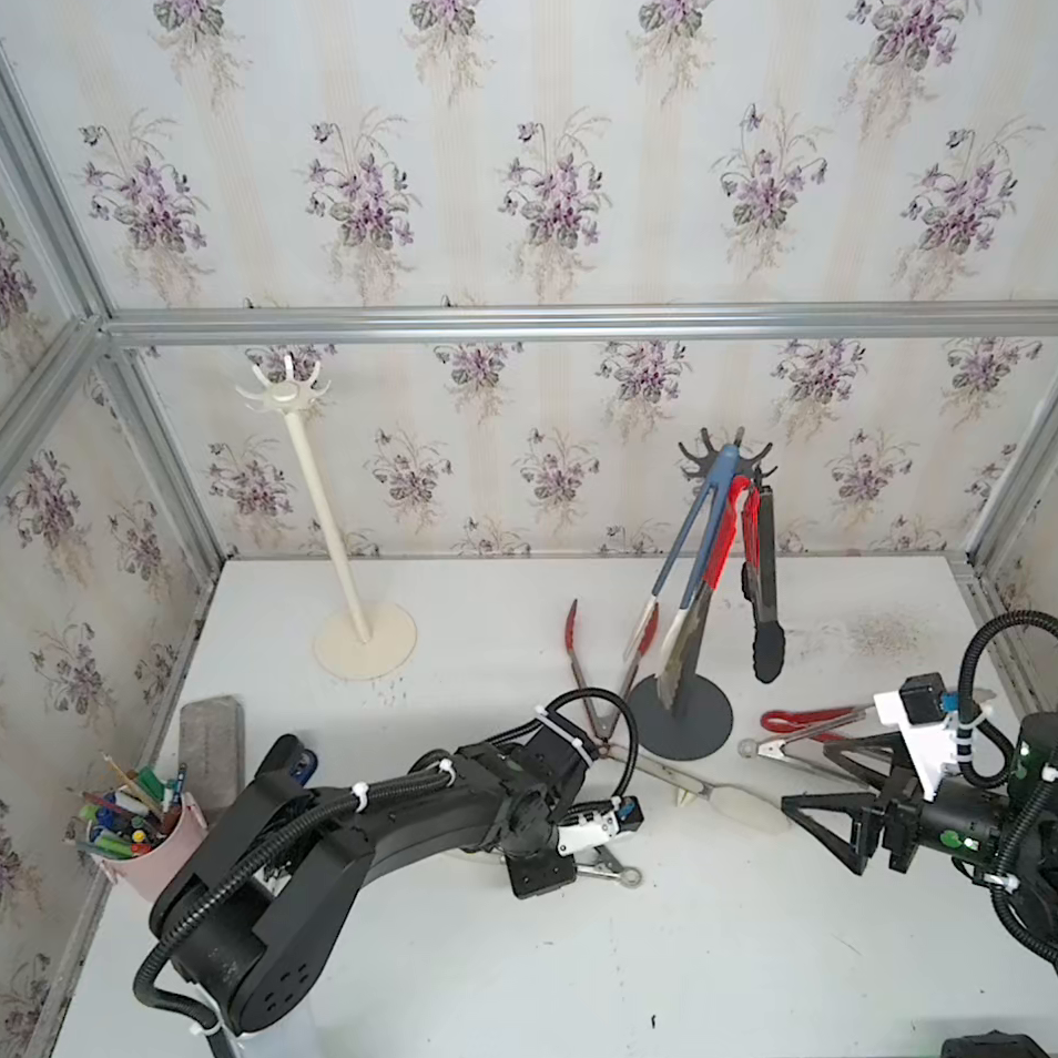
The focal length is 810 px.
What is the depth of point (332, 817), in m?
0.51
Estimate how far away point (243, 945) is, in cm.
46.8
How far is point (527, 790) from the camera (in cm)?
67.0
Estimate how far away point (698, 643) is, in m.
0.94
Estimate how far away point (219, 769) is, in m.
0.97
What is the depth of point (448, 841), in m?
0.60
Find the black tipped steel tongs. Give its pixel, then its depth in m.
(761, 581), 0.804 m
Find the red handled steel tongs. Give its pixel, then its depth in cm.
(689, 626), 84.2 cm
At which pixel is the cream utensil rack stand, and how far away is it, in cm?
(360, 642), 112.0 cm
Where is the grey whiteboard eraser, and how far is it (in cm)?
(212, 745), 98.3 cm
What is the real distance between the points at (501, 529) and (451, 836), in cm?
71.0
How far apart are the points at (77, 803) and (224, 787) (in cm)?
16.2
